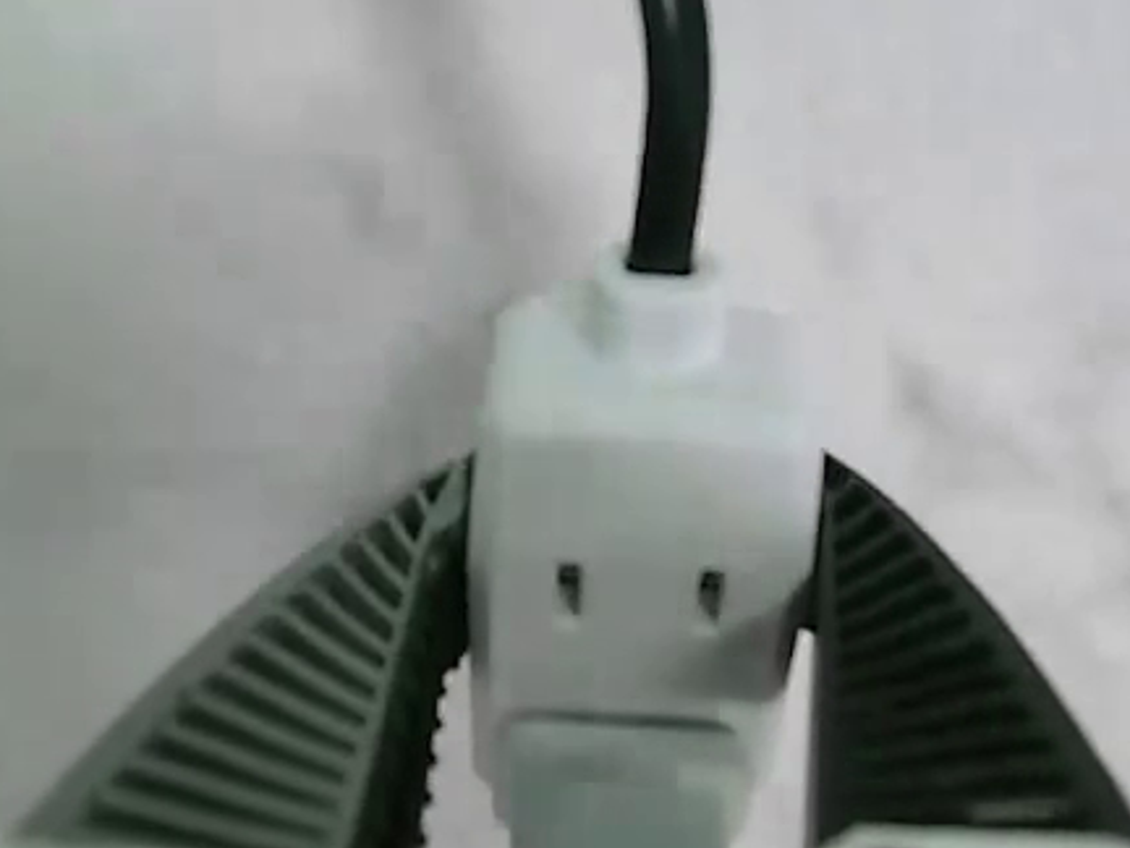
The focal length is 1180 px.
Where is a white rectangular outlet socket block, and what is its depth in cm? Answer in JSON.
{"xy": [650, 448], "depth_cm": 10.0}
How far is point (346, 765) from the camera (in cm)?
8.6
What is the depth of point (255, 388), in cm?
13.4
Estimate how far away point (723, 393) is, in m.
0.101
